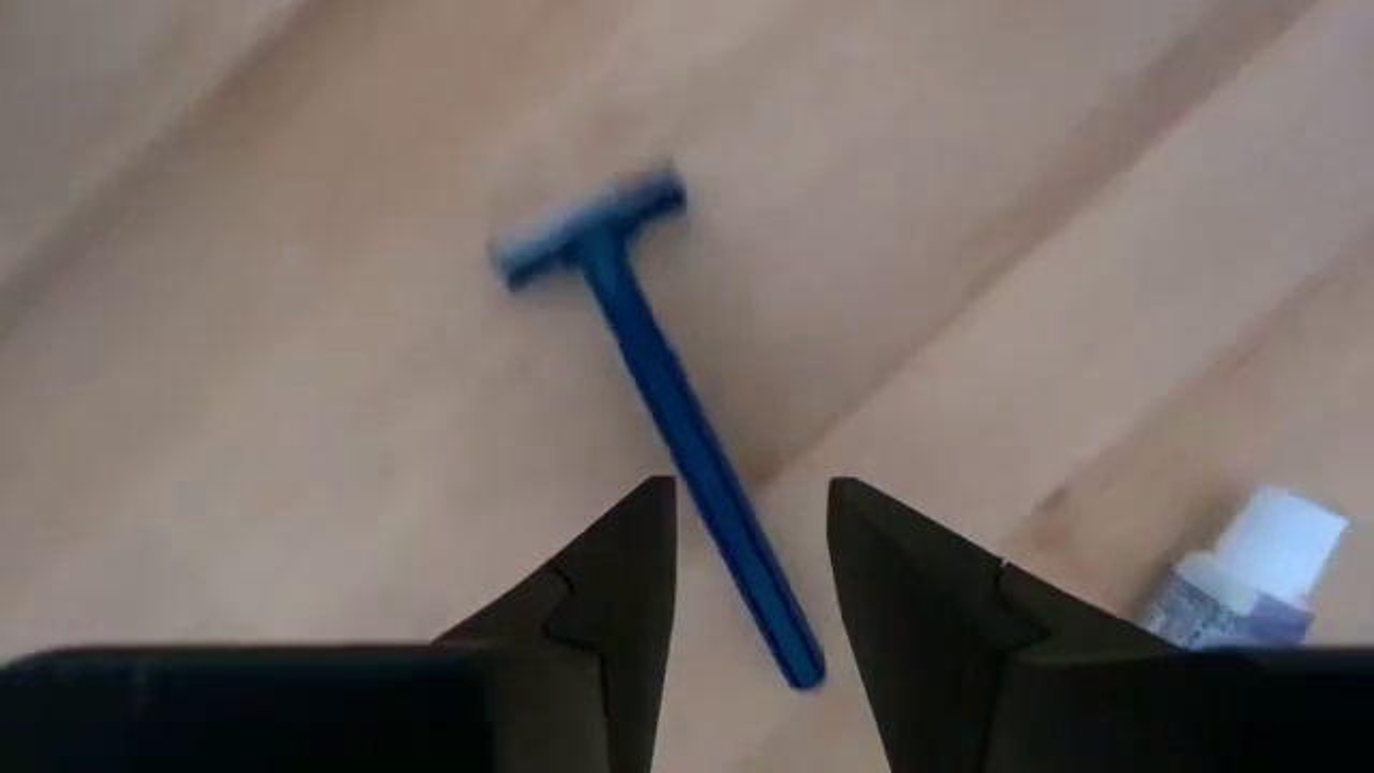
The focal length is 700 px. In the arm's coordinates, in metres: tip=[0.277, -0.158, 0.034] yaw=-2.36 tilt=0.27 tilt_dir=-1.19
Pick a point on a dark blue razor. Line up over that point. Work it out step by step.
Dark blue razor: pixel (664, 387)
Going straight down, the gripper lands at: (727, 472)
Error right in the image ≈ -0.012 m
Error up in the image ≈ 0.018 m
Image right, in the arm's axes = (cos(yaw), sin(yaw)) = (cos(-2.36), sin(-2.36)) = (-0.710, -0.704)
Image up, in the arm's axes = (-sin(yaw), cos(yaw)) = (0.704, -0.710)
Move = error right × image right + error up × image up = -0.012 × (-0.710, -0.704) + 0.018 × (0.704, -0.710) = (0.021, -0.004) m
New position = tip + move = (0.277, -0.158) + (0.021, -0.004) = (0.298, -0.162) m
Distance to move = √(0.021² + (-0.004)²) = 0.021 m
Lined up already (within 0.02 m)? 0.021 ≥ 0.02, so no
